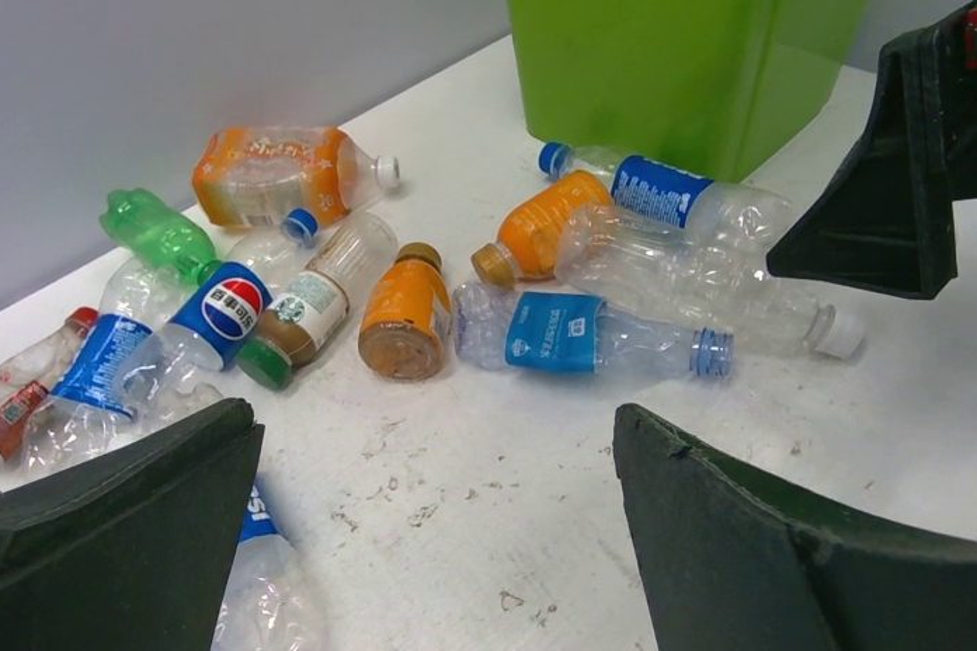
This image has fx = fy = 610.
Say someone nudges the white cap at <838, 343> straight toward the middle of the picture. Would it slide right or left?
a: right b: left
b
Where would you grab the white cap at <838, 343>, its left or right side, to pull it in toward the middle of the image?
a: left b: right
a
